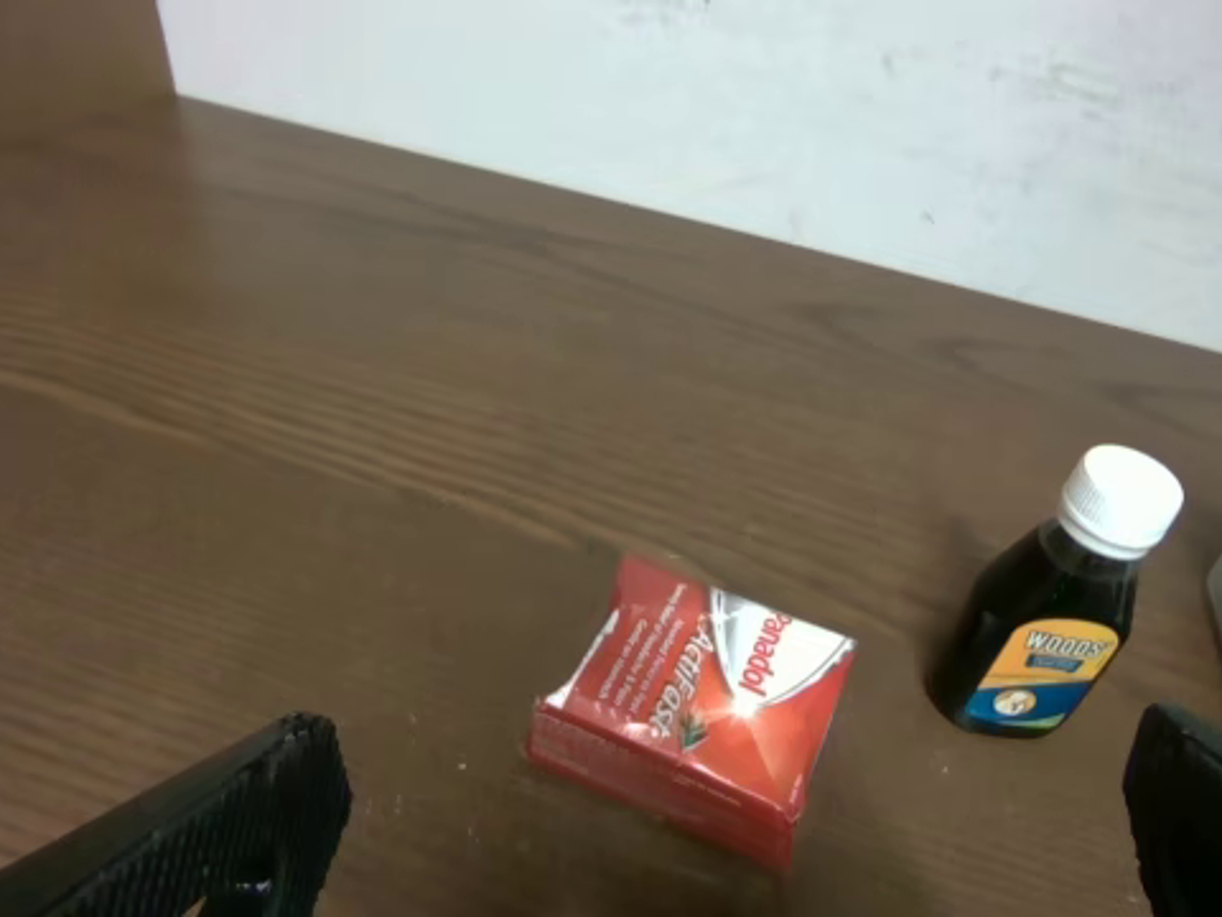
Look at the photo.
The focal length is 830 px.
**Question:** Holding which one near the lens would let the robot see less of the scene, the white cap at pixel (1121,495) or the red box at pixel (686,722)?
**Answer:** the red box

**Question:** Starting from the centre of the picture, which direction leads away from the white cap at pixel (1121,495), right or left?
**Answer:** left

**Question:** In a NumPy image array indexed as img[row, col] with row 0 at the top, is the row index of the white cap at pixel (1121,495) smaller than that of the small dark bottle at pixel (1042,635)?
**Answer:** yes

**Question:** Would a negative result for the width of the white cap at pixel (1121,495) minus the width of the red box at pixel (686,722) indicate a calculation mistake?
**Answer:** no

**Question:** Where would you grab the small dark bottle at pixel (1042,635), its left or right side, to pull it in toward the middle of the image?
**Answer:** left

